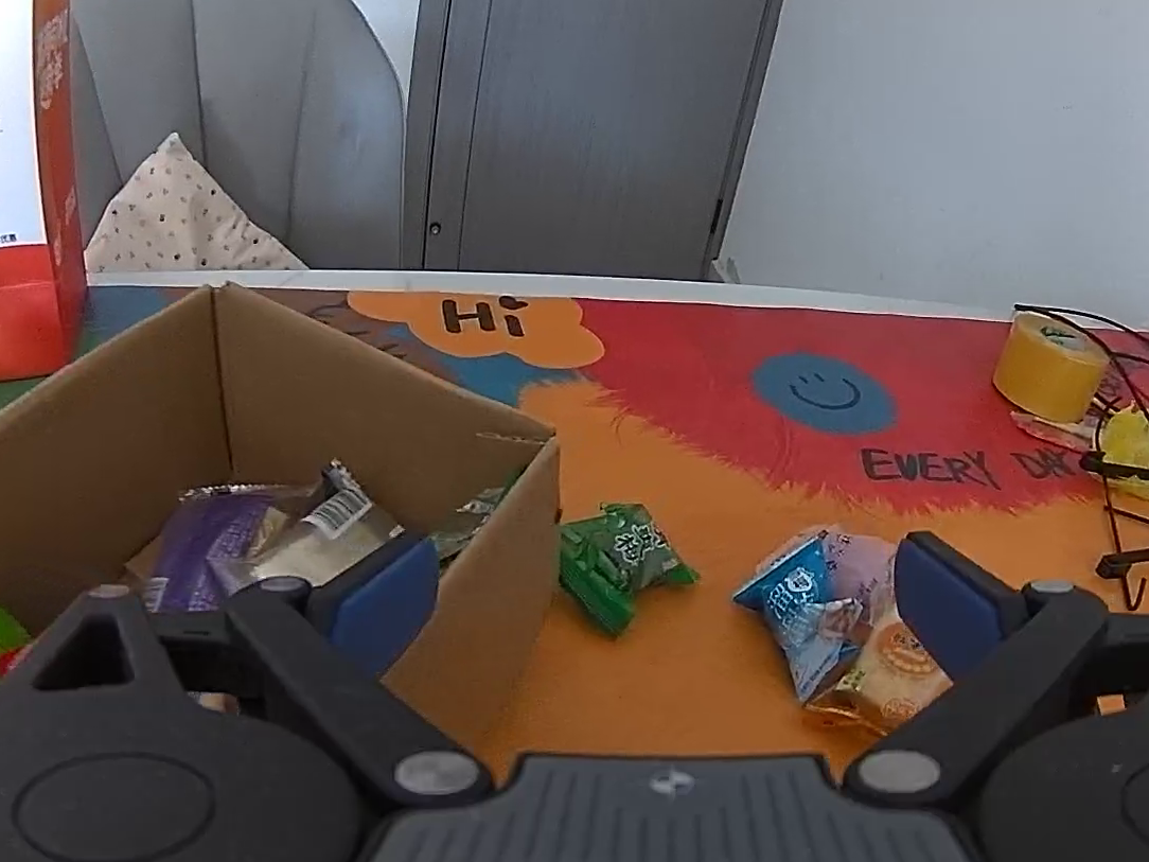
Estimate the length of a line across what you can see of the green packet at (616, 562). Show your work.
True size: about 4.6 cm
Opposite edges: (570, 598), (660, 529)
Size in pixels = sqrt((660 - 570)^2 + (598 - 529)^2) = 113 px
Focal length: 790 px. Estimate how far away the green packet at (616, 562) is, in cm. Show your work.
Depth = focal length * true size / size in pixels = 790 * 4.6 / 113 = 32.2 cm
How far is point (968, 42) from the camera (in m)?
1.189
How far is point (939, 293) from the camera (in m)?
1.275
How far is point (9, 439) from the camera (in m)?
0.177
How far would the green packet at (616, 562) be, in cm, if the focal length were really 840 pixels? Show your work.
Depth = focal length * true size / size in pixels = 840 * 4.6 / 113 = 34.2 cm
